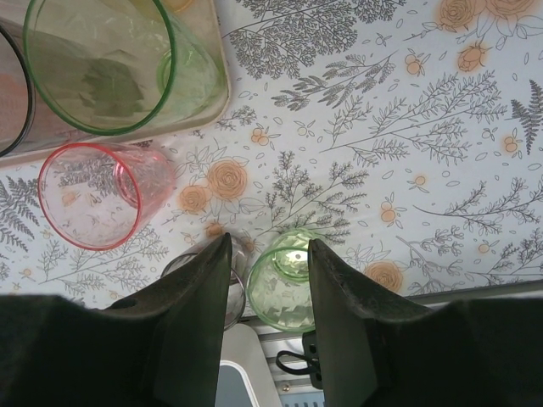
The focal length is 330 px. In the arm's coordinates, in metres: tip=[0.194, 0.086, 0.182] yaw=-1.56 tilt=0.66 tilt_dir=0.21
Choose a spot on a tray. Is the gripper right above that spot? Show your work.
Tray: pixel (198, 17)
Spot straight below the gripper: (300, 181)
Error right in the picture ≈ -0.090 m
Error up in the picture ≈ 0.144 m
Picture right, in the arm's axes = (cos(yaw), sin(yaw)) = (cos(-1.56), sin(-1.56)) = (0.011, -1.000)
Picture up, in the arm's axes = (-sin(yaw), cos(yaw)) = (1.000, 0.011)
Move = error right * picture right + error up * picture up = -0.090 * (0.011, -1.000) + 0.144 * (1.000, 0.011) = (0.143, 0.092) m
Target = tip + move = (0.194, 0.086) + (0.143, 0.092) = (0.337, 0.178) m
Distance to move = sqrt(0.143^2 + 0.092^2) = 0.170 m
Lined up (within 0.02 m)? 0.170 >= 0.02, so no
